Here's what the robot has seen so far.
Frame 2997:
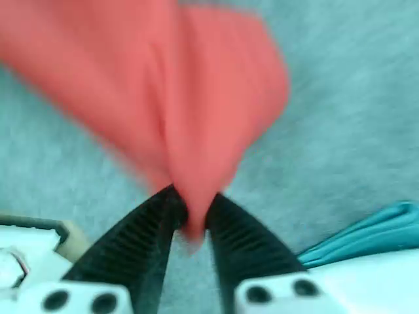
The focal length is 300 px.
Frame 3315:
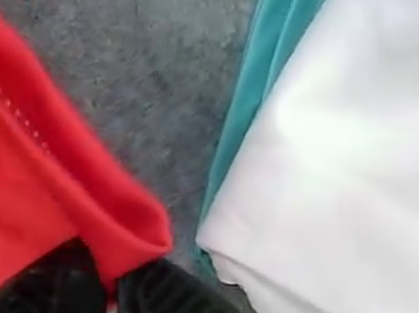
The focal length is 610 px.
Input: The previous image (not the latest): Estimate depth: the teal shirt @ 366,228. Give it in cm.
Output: Approx. 24.1cm.
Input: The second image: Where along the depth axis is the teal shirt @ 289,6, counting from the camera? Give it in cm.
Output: Approx. 20.6cm.
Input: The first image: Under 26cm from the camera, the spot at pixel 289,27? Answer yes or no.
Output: Yes.
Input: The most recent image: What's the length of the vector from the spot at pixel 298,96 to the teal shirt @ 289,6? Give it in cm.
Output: Approx. 3.8cm.
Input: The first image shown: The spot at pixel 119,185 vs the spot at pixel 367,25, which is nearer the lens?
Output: The spot at pixel 367,25.
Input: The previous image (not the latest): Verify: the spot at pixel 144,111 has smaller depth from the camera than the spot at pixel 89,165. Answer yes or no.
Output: Yes.
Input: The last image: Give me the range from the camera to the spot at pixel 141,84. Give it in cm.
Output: Approx. 19.9cm.
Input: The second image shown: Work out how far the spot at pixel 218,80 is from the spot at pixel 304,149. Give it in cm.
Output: Approx. 4.3cm.
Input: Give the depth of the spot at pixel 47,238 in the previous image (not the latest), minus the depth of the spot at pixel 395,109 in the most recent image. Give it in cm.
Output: 4.9cm.
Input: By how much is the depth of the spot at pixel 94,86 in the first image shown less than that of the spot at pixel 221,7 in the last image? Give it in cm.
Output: 2.9cm.
